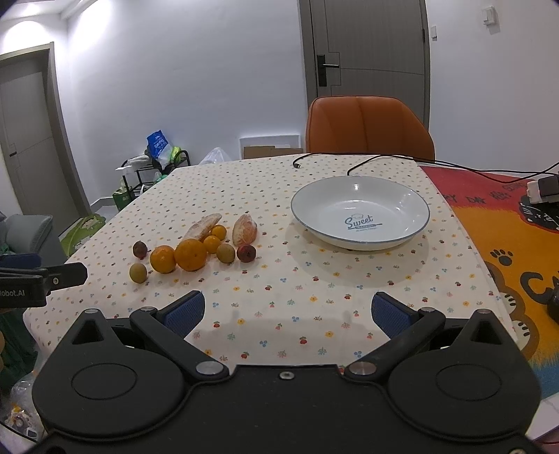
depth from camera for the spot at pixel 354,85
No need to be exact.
about 1.53 m
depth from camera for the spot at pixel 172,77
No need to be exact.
about 1.62 m
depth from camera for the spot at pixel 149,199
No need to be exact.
about 0.55 m
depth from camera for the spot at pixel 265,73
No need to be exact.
about 1.57 m
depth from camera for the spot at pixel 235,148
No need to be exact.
about 1.90 m
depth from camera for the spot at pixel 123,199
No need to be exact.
about 2.00 m
